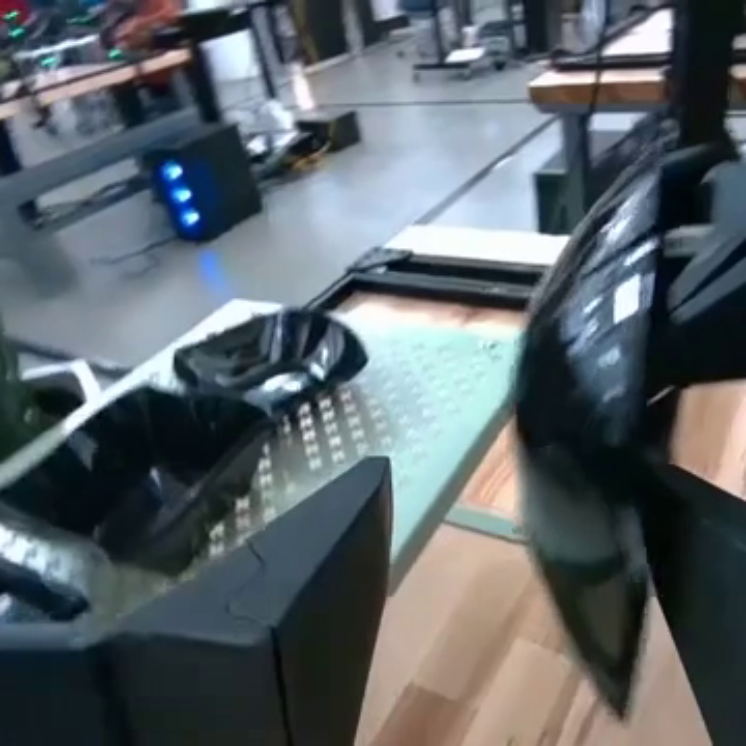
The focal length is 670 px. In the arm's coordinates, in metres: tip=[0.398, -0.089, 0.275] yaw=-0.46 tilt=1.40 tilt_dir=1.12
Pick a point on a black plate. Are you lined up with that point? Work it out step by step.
Black plate: pixel (585, 448)
Spot straight below the gripper: (530, 496)
Error right in the image ≈ 0.008 m
Error up in the image ≈ -0.005 m (as if seen from straight overhead; perspective puts the point's pixel above the landing spot)
Image right, in the arm's axes = (cos(yaw), sin(yaw)) = (cos(-0.46), sin(-0.46)) = (0.896, -0.444)
Image up, in the arm's axes = (-sin(yaw), cos(yaw)) = (0.444, 0.896)
Move = error right × image right + error up × image up = 0.008 × (0.896, -0.444) + (-0.005) × (0.444, 0.896) = (0.005, -0.008) m
New position = tip + move = (0.398, -0.089) + (0.005, -0.008) = (0.403, -0.097) m
Distance to move = √(0.005² + (-0.008)²) = 0.009 m
Lined up (within 0.02 m)? 0.009 < 0.02, so yes
